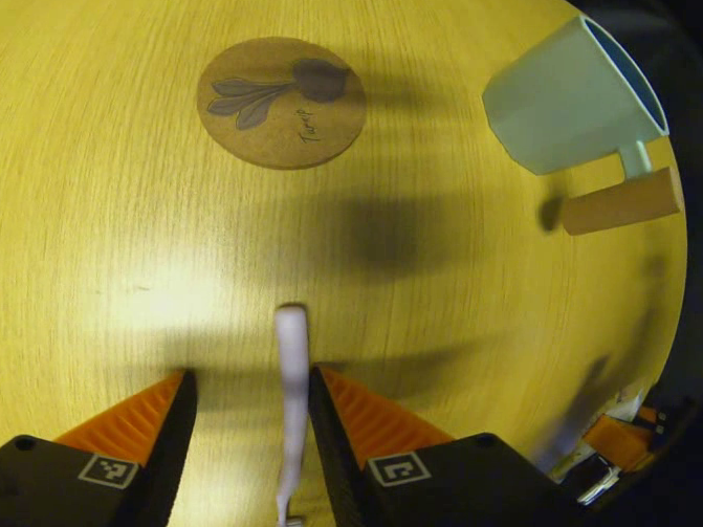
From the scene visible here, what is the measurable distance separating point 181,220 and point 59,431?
16.0 cm

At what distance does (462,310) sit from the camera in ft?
0.618

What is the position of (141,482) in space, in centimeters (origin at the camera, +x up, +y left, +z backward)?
(-6.8, 4.7, -5.7)

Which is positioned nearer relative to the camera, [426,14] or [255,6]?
[255,6]

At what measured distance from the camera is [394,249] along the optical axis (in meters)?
0.172

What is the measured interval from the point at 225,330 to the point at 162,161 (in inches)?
3.84

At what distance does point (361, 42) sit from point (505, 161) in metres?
0.126

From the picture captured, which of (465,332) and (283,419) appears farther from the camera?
(465,332)

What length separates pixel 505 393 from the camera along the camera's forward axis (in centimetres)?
20.5

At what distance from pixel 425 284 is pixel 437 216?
42 mm

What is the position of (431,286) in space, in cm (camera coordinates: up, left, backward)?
(-1.4, -4.4, -18.1)

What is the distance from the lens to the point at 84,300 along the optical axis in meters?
0.121

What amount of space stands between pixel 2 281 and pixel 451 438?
0.223 m

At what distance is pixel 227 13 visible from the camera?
0.465ft

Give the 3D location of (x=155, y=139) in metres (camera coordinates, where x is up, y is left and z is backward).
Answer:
(0.070, 0.092, -0.132)

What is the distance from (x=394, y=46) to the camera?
177mm

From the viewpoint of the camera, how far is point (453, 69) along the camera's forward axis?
0.625ft

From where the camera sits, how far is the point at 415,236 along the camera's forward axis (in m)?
0.176

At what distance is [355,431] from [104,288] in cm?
13.0

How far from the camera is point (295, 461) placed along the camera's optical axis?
153mm

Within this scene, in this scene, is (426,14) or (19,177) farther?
(426,14)
